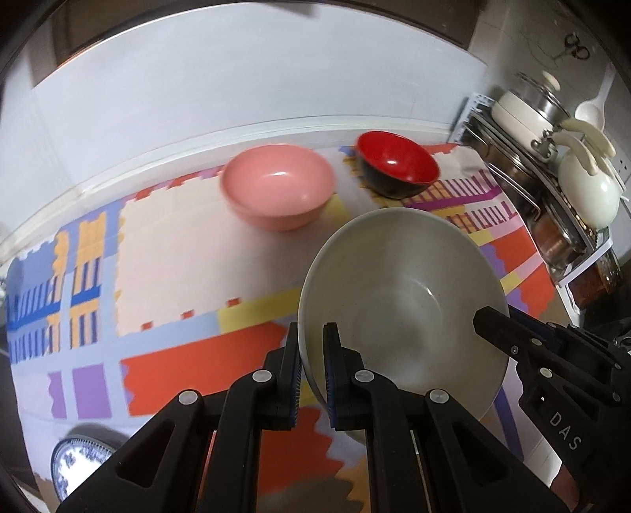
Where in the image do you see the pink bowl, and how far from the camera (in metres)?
278,189, 0.289 meters

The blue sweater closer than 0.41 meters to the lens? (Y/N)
I can't see the blue sweater here.

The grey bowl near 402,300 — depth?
around 0.155 meters

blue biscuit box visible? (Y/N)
N

